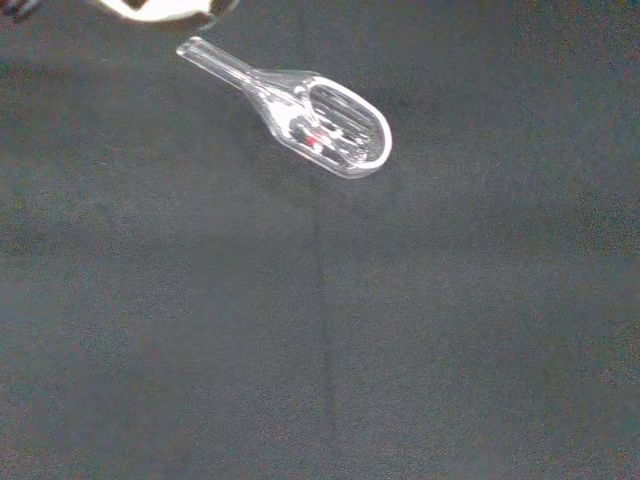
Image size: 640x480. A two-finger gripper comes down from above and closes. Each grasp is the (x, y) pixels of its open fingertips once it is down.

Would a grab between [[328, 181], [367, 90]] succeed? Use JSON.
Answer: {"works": false, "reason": "slips"}

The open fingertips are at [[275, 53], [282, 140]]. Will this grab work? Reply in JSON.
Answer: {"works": false, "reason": "slips"}

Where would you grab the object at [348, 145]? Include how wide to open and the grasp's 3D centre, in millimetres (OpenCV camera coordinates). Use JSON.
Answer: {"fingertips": [[216, 137], [271, 45]], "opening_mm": 63, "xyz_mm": [-37, -73, 293]}

